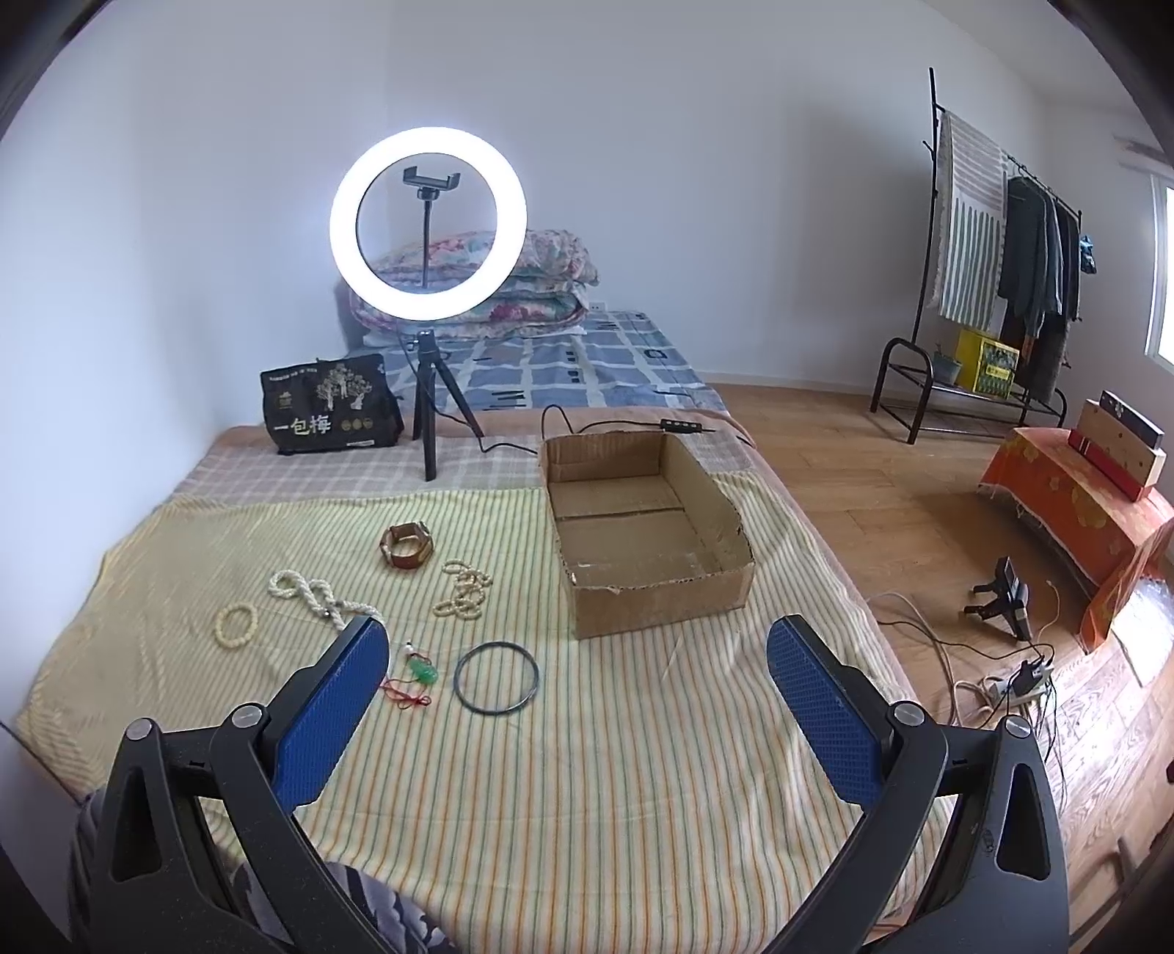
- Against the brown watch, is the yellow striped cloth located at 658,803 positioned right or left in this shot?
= right
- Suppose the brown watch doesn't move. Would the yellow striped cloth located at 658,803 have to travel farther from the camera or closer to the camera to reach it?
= farther
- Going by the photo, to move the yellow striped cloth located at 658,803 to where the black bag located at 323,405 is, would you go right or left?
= left
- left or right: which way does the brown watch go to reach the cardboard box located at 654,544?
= right
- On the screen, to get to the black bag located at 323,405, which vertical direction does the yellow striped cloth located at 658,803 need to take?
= up
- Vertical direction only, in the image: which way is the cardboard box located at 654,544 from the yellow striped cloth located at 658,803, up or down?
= up
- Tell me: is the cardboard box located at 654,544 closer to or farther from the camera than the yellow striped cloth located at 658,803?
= farther
